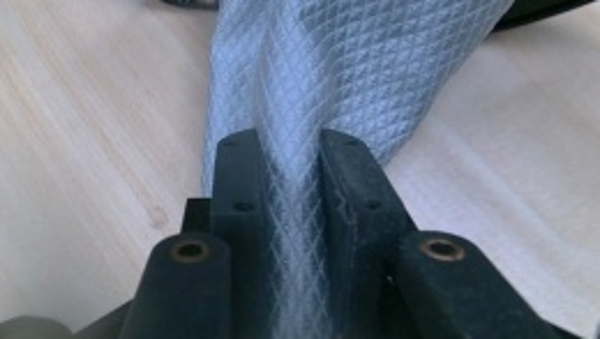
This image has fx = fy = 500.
Question: Looking at this photo, what's the depth of the grey-white cloth @ x=356, y=14, in cm? A rough figure will do.
Answer: 10 centimeters

Question: Is point x=513, y=231 nearer the camera than point x=312, y=141, or is it the reverse?
Answer: point x=312, y=141

Question: Based on this photo, what's the distance between point x=338, y=187 and the grey-white cloth @ x=356, y=14, in cm? A rough figure will do.
Answer: 4 centimeters

Question: What's the z-distance of point x=354, y=270 from the camera, in cm? A rough figure will do.
Answer: 8 centimeters

Question: Find the distance between point x=215, y=102 and the camera. [cm] A rough figure will do.
Answer: 11 centimeters

Question: which one is more distant point x=338, y=187 or point x=123, y=155
Answer: point x=123, y=155

Question: the depth at point x=264, y=33, in cm? A rough figure will do.
Answer: 10 centimeters

Question: Judging from the image, how far is point x=513, y=231 from point x=312, y=141, in cm? A rough figure will do.
Answer: 8 centimeters

